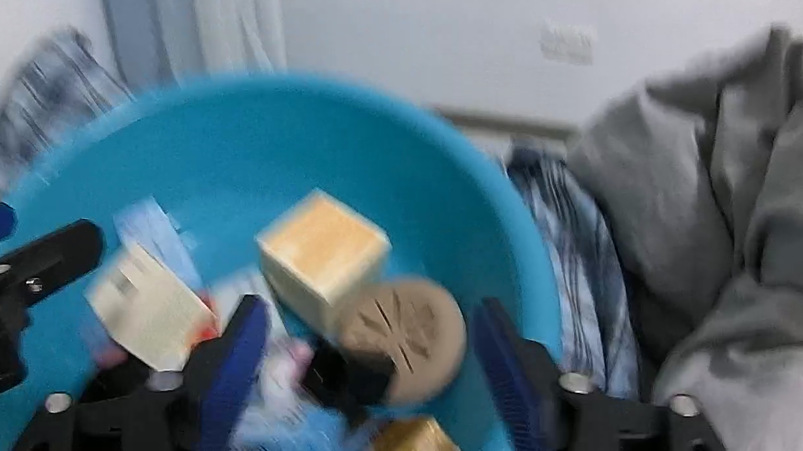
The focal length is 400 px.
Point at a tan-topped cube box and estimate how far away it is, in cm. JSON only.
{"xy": [323, 250], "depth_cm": 23.4}
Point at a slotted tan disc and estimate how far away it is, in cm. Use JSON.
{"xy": [408, 341], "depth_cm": 21.7}
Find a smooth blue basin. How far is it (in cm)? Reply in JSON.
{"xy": [264, 136], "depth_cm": 30.4}
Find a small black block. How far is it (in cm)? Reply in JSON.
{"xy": [346, 374], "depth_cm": 18.4}
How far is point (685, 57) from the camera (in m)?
0.94
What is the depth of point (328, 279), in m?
0.22
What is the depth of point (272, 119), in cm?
30.1
